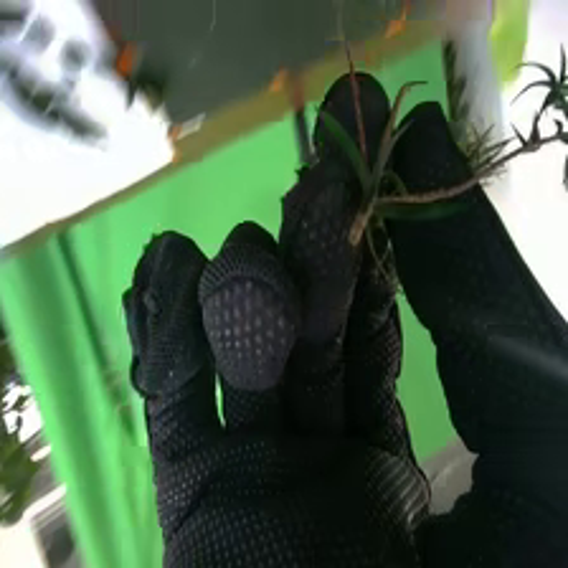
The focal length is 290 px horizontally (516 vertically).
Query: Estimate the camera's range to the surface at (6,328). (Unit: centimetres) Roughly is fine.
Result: 108cm.
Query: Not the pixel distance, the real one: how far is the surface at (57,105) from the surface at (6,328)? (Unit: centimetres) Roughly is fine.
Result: 131cm.
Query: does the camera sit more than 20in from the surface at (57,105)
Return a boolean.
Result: False
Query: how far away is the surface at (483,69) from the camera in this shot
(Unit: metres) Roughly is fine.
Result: 2.22m.
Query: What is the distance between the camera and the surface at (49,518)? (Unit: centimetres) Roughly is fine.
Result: 280cm.
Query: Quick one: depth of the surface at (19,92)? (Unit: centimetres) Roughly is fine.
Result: 15cm.
